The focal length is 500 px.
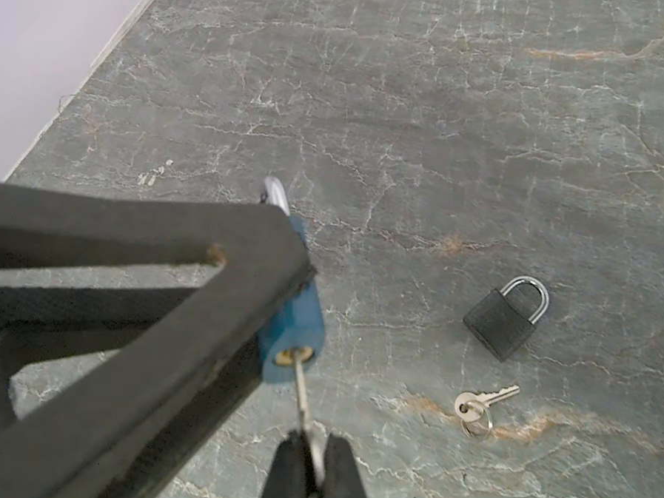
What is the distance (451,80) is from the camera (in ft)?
1.315

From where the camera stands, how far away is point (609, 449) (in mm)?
294

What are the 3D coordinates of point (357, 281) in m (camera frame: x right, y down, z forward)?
(0.017, 0.019, 0.361)

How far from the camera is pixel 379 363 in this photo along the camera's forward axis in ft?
1.110

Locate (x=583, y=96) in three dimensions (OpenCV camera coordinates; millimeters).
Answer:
(186, -108, 369)

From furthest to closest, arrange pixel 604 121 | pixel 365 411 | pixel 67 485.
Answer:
pixel 604 121
pixel 365 411
pixel 67 485

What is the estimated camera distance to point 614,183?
34.2 cm

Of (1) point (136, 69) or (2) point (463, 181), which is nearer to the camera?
(2) point (463, 181)

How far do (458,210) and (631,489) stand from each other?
0.175 m

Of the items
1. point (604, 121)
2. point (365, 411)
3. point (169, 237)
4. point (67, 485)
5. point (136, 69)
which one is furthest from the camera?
point (136, 69)

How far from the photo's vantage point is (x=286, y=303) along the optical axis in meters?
0.096

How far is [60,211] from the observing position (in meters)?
0.086

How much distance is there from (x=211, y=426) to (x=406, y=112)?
336 mm

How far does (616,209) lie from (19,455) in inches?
14.05

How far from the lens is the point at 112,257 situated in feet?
0.296

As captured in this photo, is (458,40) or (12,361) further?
(458,40)

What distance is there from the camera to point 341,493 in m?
0.082

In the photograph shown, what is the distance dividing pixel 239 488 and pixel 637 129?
0.350 metres

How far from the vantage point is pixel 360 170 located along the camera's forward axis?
0.391 m

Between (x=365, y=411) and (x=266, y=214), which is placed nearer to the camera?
(x=266, y=214)

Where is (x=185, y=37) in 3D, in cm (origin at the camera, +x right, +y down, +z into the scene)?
(-15.5, -21.1, 49.8)

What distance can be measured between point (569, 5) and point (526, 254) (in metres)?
0.211

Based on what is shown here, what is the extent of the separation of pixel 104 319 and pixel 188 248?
0.111ft
